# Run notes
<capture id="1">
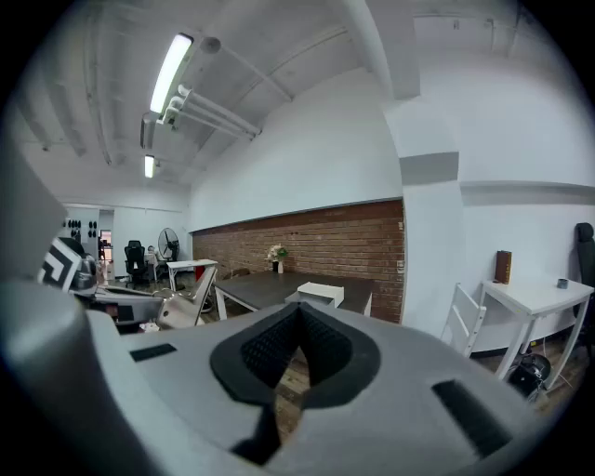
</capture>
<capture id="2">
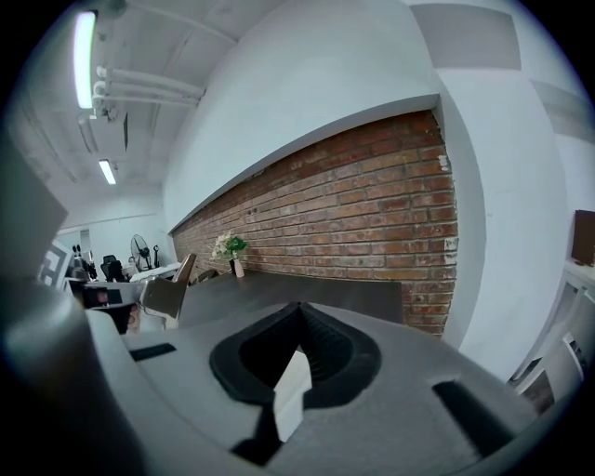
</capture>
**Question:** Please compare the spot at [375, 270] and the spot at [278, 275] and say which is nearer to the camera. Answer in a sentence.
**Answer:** That's the spot at [375, 270].

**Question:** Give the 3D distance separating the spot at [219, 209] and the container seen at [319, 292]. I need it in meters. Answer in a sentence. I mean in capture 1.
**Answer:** I get 2.61 m.

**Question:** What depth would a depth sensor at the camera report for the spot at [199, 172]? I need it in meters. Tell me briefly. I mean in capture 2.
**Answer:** Approximately 1.18 m.

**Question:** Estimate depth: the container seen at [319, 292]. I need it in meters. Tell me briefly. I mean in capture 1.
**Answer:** Roughly 0.75 m from the viewpoint.

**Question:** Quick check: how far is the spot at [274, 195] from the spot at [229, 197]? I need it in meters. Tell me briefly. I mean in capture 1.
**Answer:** About 1.19 m.

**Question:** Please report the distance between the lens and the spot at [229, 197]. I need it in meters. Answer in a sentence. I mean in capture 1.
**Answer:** It's roughly 2.33 m from the lens.

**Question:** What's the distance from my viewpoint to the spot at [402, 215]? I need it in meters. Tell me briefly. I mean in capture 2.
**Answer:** Maybe 0.48 m.

